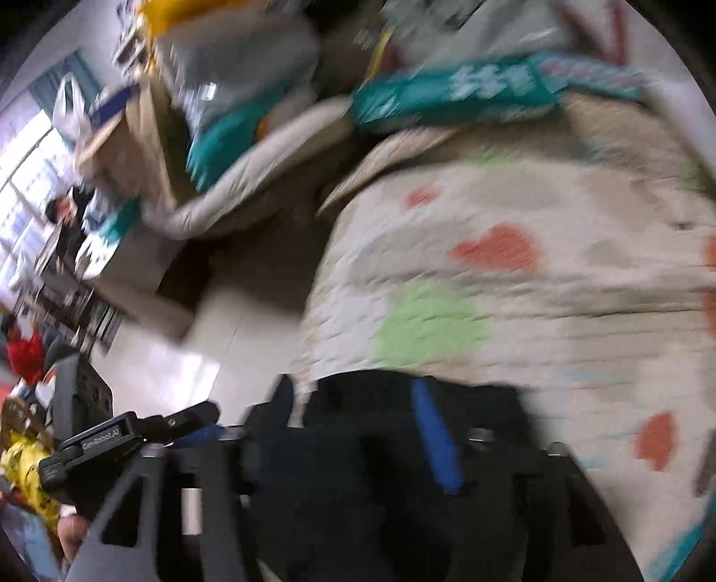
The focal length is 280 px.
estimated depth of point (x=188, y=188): 524 mm
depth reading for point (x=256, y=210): 449 mm
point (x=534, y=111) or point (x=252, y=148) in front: point (x=534, y=111)
